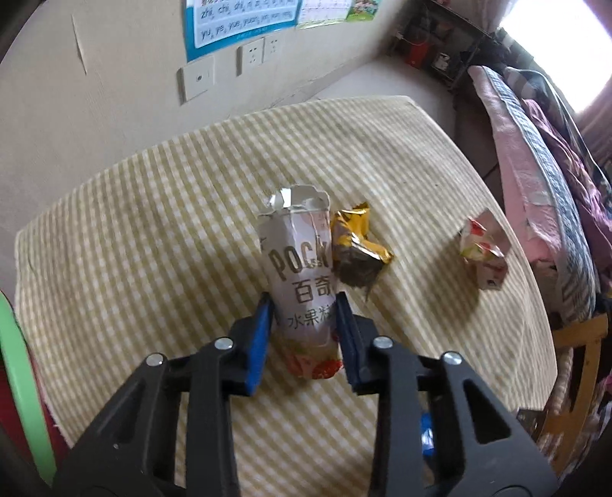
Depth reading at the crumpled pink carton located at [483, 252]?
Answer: ~15.4 cm
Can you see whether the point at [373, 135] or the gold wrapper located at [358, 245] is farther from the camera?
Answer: The point at [373, 135]
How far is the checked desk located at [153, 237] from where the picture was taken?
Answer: ~13.9 cm
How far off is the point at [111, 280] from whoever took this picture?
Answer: ~12.0 cm
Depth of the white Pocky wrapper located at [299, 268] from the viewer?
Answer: ~10.9 cm
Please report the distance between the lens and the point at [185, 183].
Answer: ~16.0 cm
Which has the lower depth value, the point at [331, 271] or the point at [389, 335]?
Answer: The point at [331, 271]
